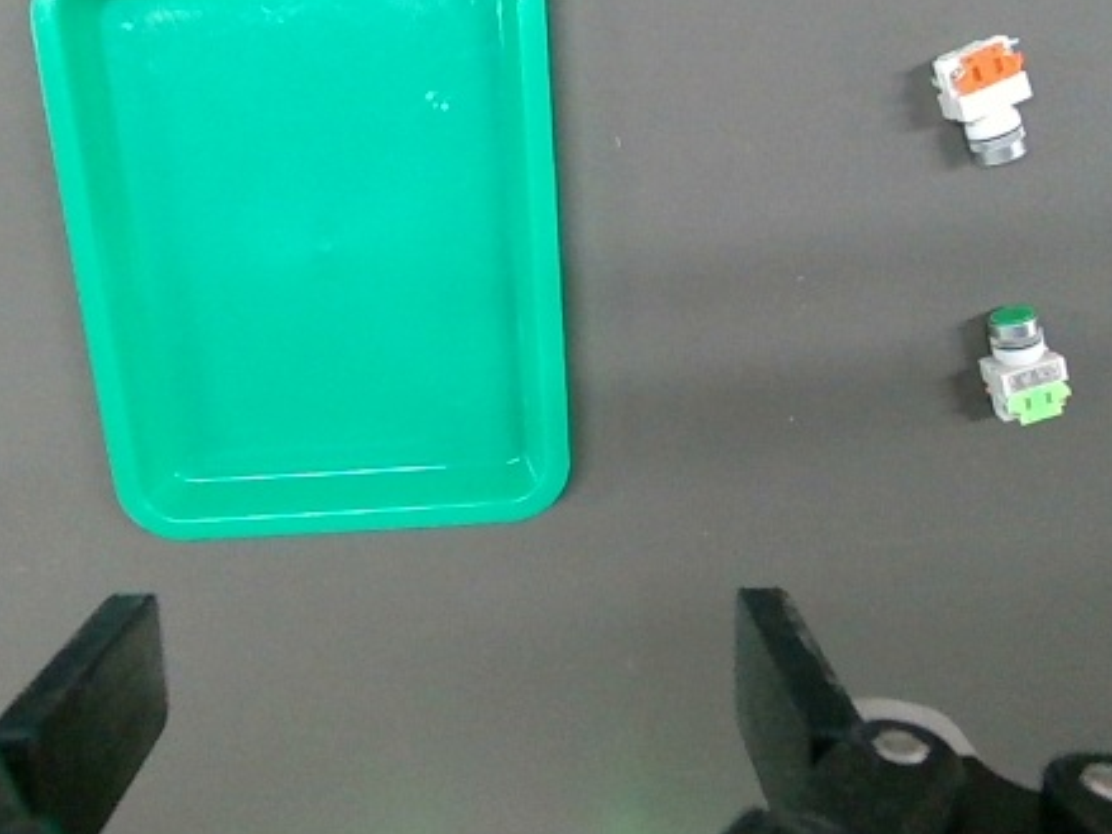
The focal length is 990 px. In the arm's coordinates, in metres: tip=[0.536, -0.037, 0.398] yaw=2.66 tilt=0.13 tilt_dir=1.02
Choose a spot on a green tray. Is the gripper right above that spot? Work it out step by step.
Green tray: at (307, 226)
Where the gripper would land: (502, 239)
Gap right in the picture ~ -0.110 m
Gap up in the picture ~ 0.009 m
Picture right, in the arm's axes = (cos(yaw), sin(yaw)) = (cos(2.66), sin(2.66)) = (-0.886, 0.463)
Picture up, in the arm's axes = (-sin(yaw), cos(yaw)) = (-0.463, -0.886)
Move = gap right * picture right + gap up * picture up = -0.110 * (-0.886, 0.463) + 0.009 * (-0.463, -0.886) = (0.093, -0.059) m
Goal = tip + move = (0.536, -0.037) + (0.093, -0.059) = (0.629, -0.096) m
Length of the move = sqrt(0.093**2 + (-0.059)**2) = 0.110 m
Lined up (within 0.02 m)? 0.110 >= 0.02, so no
